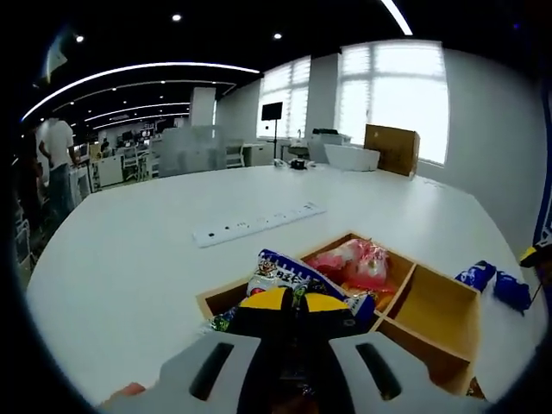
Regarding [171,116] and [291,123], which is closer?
[291,123]

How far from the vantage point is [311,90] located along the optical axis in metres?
2.790

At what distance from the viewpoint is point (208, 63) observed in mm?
2580

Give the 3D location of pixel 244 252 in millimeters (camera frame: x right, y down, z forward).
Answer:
(-66, 65, 253)

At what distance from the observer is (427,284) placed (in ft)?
0.501

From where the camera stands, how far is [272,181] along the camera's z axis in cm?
64.8

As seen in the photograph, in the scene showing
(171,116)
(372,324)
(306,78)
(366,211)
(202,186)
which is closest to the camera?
(372,324)

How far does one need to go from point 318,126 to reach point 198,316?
3.191 metres

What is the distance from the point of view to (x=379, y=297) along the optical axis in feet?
0.456

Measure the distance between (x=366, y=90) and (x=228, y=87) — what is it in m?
4.576

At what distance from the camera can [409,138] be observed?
1.183m

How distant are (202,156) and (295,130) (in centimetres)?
278.0

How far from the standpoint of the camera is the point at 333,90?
246.4 cm

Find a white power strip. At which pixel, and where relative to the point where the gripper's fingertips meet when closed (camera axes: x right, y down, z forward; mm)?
(259, 224), offset (-55, -18, 211)

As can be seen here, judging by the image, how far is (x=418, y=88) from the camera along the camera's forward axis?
4.923 ft

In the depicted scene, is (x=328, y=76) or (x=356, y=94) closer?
(x=356, y=94)

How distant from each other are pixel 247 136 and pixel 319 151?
12.975 ft

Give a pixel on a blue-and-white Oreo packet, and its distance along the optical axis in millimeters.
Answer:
[285, 274], 122 millimeters

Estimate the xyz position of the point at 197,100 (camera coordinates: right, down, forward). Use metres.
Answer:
(-2.798, -3.212, 4.228)

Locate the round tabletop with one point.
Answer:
(129, 259)
